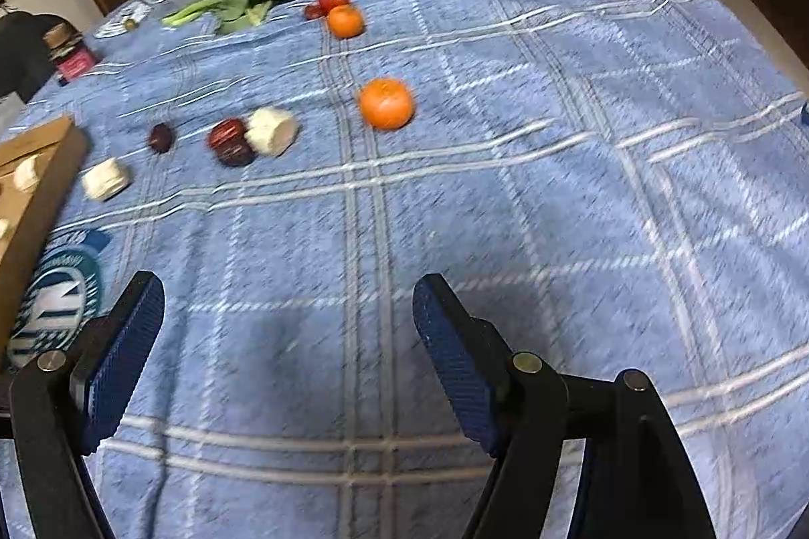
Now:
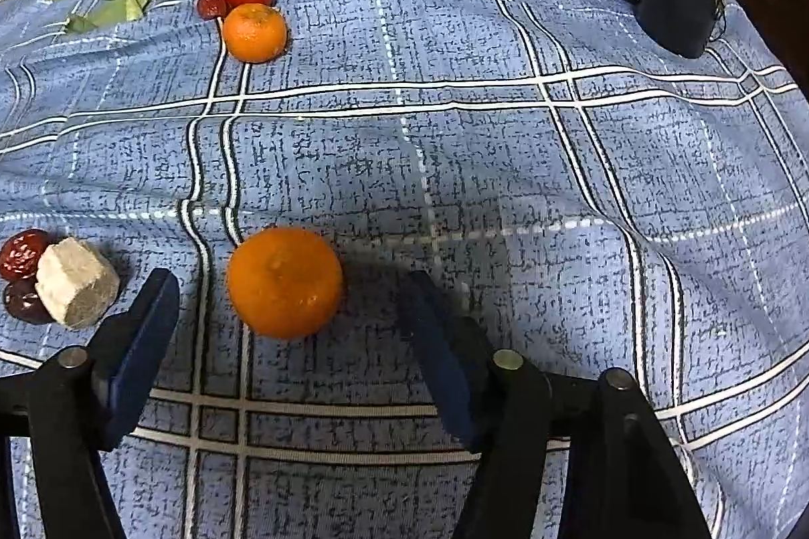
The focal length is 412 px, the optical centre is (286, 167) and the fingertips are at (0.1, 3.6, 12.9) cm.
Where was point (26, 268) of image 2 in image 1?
[232, 137]
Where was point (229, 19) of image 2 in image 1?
[330, 15]
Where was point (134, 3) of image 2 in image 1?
[256, 18]
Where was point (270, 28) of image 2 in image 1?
[354, 16]
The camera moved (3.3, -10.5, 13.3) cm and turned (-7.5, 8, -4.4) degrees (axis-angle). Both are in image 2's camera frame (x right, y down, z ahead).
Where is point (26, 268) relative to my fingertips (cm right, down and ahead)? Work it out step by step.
Match in image 1: (232, 137)
Lens distortion: too large to triangulate
Depth ≈ 14.1 cm
Right of the camera ≈ -10.7 cm
Down from the camera ≈ 4.1 cm
From the fingertips = (right, down, depth) − fingertips = (-10.7, 4.1, 14.1) − (0.1, 3.6, 12.9) = (-10.8, 0.5, 1.2) cm
Would the fingertips close on that exact spot? no
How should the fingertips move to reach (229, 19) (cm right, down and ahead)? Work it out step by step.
Match in image 1: (330, 15)
Lens distortion: too large to triangulate
Depth ≈ 19.7 cm
Right of the camera ≈ -2.9 cm
Down from the camera ≈ -7.5 cm
From the fingertips = (right, down, depth) − fingertips = (-2.9, -7.5, 19.7) − (0.1, 3.6, 12.9) = (-3.0, -11.1, 6.8) cm
Would the fingertips close on that exact spot? no
